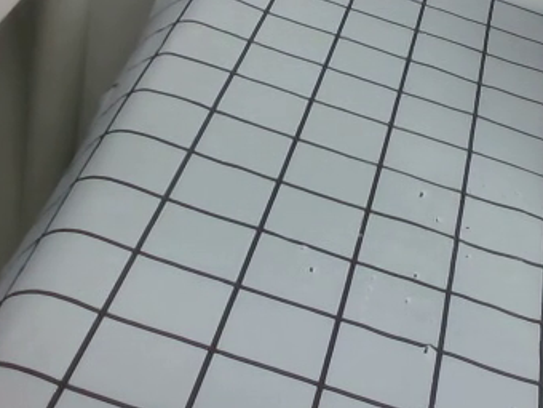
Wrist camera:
The surface at 75,66 is more remote from the camera than the surface at 217,260 by 34.6 cm.
The depth of the surface at 149,343 is 41.4 cm.
The camera's distance to the surface at 476,32 is greater than its distance to the surface at 532,159 by 10.7 cm.
The camera depth at the surface at 345,335 is 43.8 cm.
The z-distance from the camera to the surface at 19,344 is 40.2 cm.
The distance from the surface at 476,32 to the surface at 532,159 is 14.4 cm.
The vector from the surface at 217,260 to the surface at 345,335 has a length of 7.1 cm.
